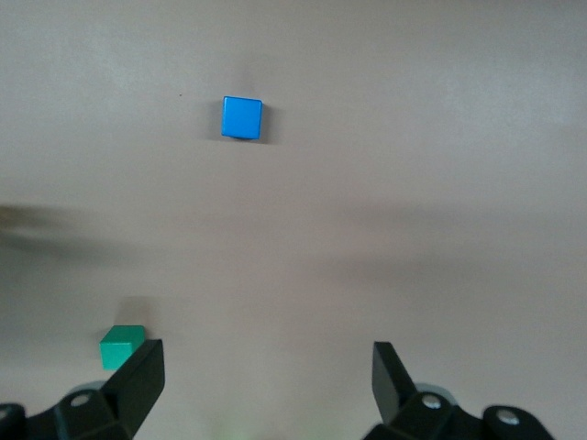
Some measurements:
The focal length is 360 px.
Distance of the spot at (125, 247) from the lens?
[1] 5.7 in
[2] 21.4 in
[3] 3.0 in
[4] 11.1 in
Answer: 2
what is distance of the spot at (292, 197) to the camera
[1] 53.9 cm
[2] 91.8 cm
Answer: 1
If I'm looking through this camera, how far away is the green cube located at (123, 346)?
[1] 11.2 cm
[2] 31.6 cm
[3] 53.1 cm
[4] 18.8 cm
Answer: 3
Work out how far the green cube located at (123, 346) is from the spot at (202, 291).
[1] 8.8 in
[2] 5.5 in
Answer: 2
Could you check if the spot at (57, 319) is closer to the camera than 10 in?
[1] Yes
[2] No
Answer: 2
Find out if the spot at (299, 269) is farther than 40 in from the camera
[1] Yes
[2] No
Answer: 2
